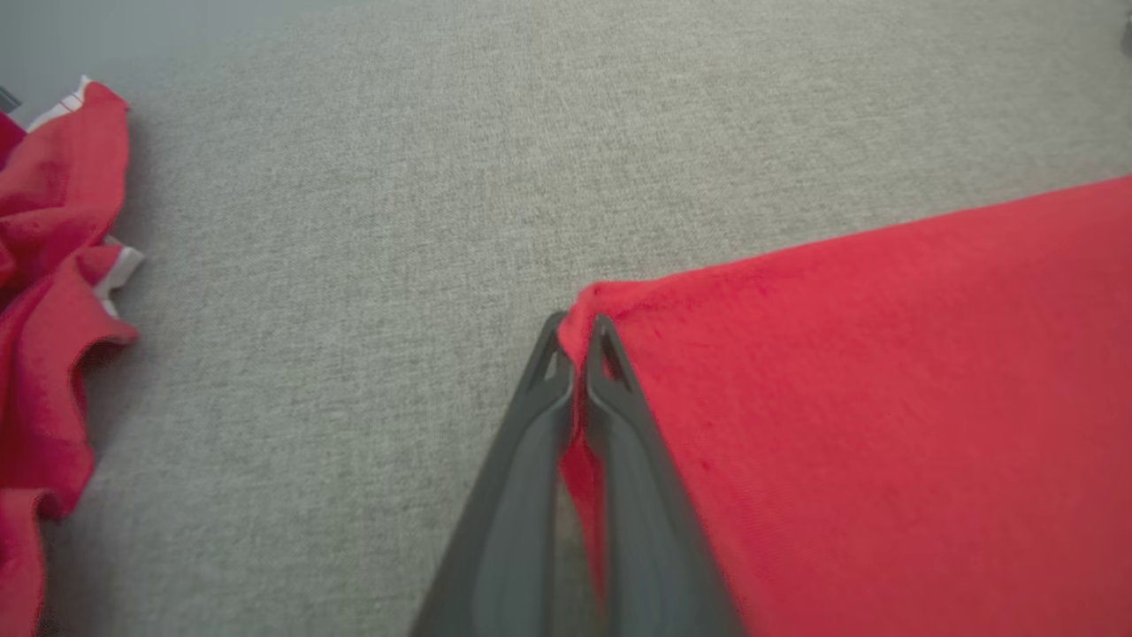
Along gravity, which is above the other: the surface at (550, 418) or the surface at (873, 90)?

The surface at (550, 418)

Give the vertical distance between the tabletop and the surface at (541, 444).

About 28 mm

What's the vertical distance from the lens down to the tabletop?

About 99 mm

